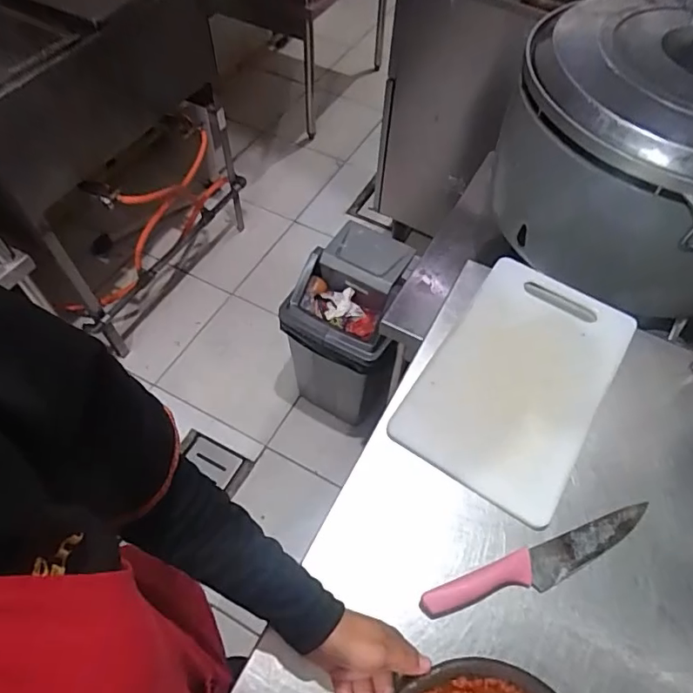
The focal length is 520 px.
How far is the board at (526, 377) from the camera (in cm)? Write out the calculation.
Edges: (566, 285), (466, 487)
True size ~ 27.5 cm
Size in the image = sqrt((566 - 466)**2 + (487 - 285)**2) = 225 px
Depth = focal length * true size / size in the image = 520 * 27.5 / 225 = 63.6 cm
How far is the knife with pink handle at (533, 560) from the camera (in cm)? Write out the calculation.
Edges: (419, 606), (643, 516)
True size ~ 24.1 cm
Size in the image = sqrt((643 - 419)**2 + (606 - 516)**2) = 241 px
Depth = focal length * true size / size in the image = 520 * 24.1 / 241 = 52.0 cm
